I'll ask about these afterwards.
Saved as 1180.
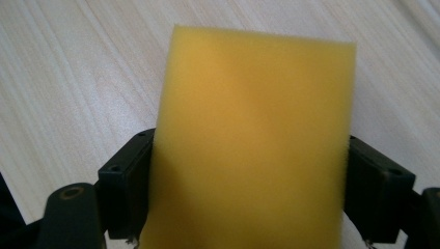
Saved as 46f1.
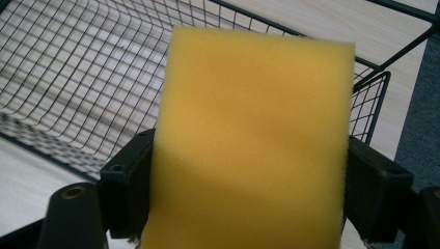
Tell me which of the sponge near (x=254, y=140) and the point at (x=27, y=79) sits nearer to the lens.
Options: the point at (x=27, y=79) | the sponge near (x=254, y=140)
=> the sponge near (x=254, y=140)
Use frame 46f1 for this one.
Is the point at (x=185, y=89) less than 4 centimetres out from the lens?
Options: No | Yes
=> No
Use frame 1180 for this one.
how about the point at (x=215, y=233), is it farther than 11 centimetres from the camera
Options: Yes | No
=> No
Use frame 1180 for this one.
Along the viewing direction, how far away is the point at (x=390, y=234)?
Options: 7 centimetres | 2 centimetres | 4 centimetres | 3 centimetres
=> 7 centimetres
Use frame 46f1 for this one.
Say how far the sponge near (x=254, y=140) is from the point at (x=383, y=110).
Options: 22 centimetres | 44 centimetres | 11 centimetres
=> 22 centimetres
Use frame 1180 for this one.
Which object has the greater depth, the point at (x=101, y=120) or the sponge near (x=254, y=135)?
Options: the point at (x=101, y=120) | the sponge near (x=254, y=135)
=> the point at (x=101, y=120)
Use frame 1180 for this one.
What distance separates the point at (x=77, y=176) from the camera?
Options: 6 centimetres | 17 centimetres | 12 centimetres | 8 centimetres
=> 12 centimetres
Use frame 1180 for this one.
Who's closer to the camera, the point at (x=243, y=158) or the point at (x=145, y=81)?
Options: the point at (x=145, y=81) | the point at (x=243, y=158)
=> the point at (x=243, y=158)
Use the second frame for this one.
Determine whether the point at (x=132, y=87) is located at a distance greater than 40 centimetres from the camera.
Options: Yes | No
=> No
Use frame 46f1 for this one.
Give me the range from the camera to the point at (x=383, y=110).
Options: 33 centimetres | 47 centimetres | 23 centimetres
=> 23 centimetres
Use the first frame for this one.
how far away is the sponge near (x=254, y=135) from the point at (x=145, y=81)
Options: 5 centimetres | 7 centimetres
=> 7 centimetres
